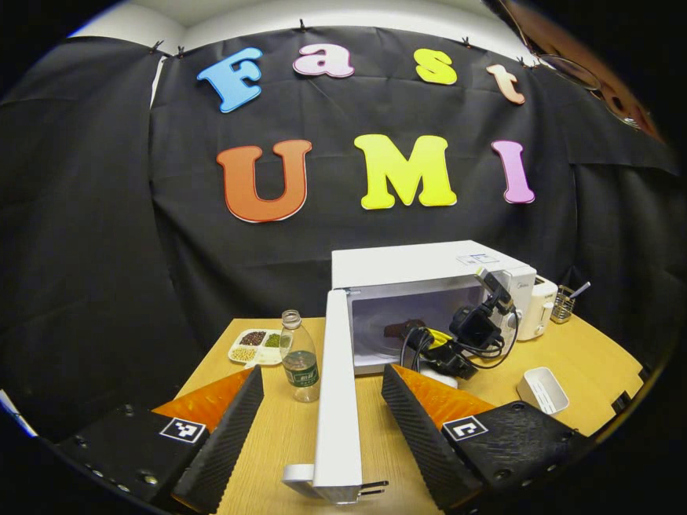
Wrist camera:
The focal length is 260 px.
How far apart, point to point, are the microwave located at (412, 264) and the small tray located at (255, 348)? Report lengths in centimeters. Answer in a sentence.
A string stretched from the microwave located at (412, 264) to the small tray located at (255, 348) would measure 43.0 cm.
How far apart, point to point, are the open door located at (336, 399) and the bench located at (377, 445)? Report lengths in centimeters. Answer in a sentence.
A string stretched from the open door located at (336, 399) to the bench located at (377, 445) would measure 26.1 cm.
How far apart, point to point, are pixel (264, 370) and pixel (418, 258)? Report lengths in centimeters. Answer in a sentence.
A string stretched from pixel (264, 370) to pixel (418, 258) would measure 43.9 cm.
